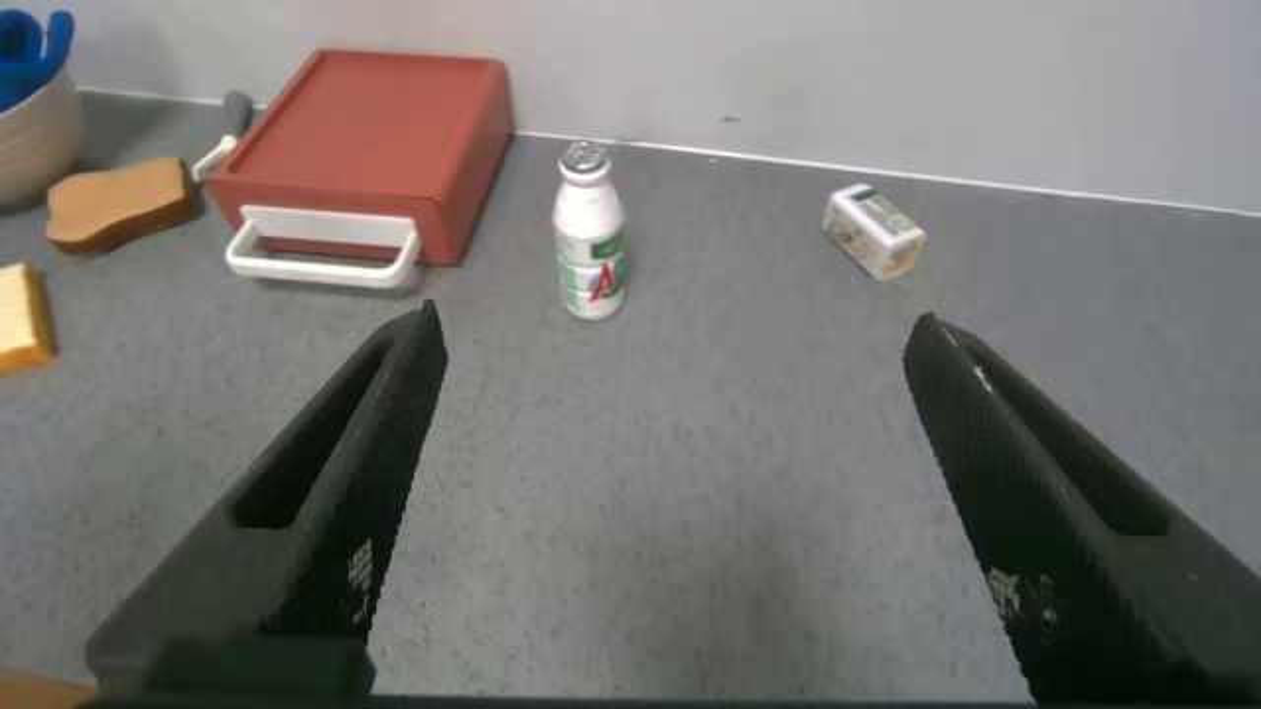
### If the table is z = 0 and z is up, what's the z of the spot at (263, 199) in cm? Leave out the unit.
6.5

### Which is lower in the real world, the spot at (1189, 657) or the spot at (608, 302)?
spot at (608, 302)

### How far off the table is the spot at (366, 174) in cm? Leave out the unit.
7.5

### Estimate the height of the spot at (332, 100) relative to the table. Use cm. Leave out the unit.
7.6

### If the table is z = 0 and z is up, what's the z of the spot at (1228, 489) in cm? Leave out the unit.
0.0

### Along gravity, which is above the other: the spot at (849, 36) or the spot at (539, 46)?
spot at (849, 36)

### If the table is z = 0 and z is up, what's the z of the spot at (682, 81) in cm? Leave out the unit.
7.1

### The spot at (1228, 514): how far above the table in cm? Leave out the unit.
0.0

